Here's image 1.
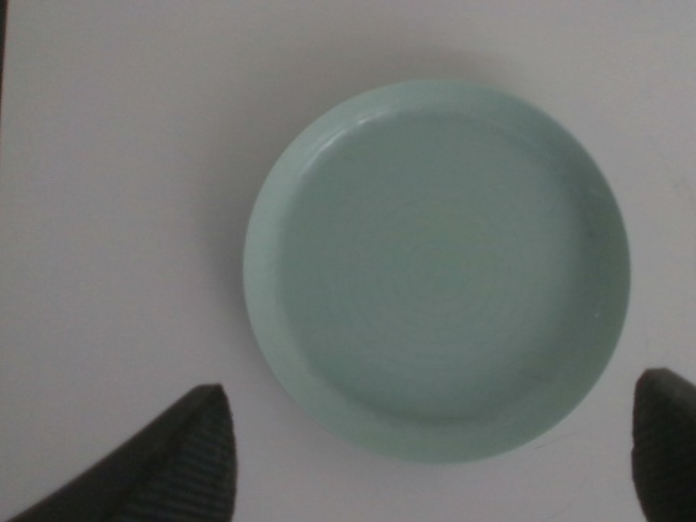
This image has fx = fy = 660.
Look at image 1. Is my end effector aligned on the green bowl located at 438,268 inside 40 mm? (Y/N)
N.
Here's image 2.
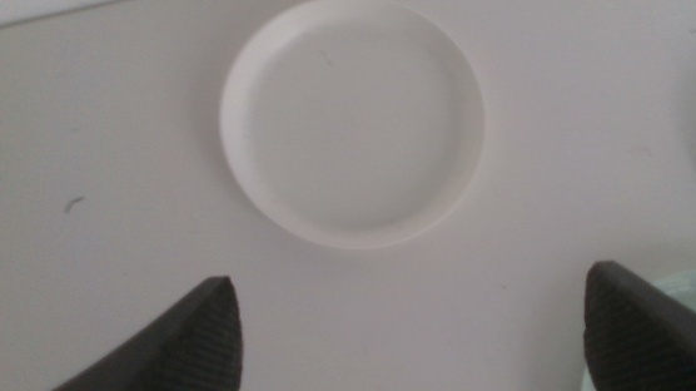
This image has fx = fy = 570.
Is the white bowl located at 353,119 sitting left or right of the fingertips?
Left.
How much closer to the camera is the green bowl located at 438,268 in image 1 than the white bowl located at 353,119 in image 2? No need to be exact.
84 mm.
